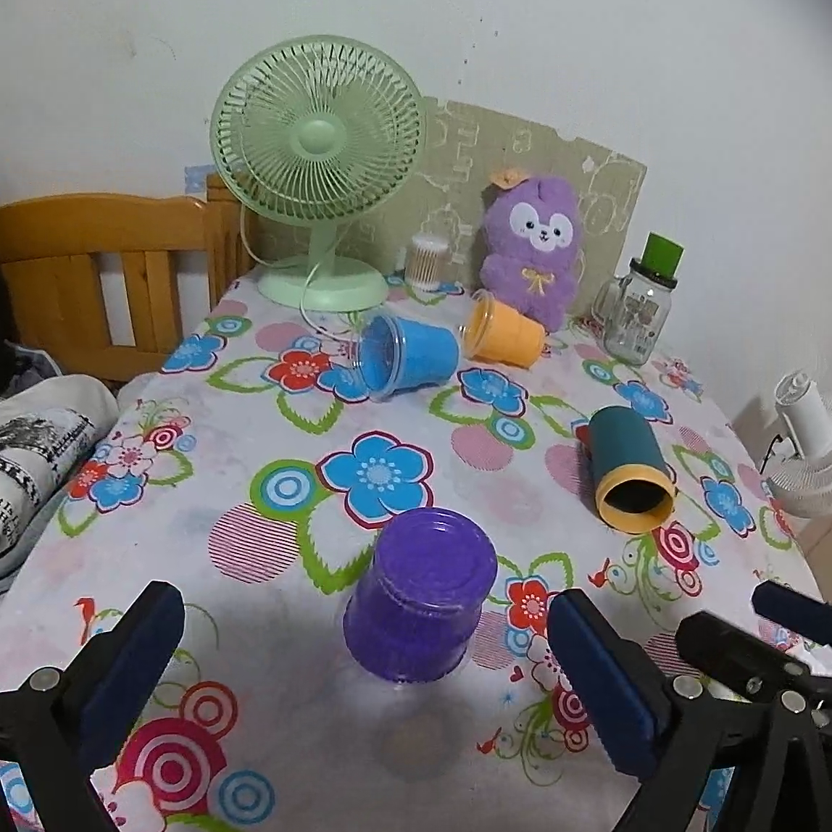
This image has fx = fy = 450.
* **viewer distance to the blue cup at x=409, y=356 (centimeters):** 36.0
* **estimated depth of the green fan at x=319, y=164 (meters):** 0.364
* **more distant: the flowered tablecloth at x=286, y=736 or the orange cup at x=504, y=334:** orange cup
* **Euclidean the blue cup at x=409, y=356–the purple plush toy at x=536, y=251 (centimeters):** 30.0
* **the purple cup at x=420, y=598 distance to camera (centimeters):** 16.8
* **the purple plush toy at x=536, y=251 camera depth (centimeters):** 50.4
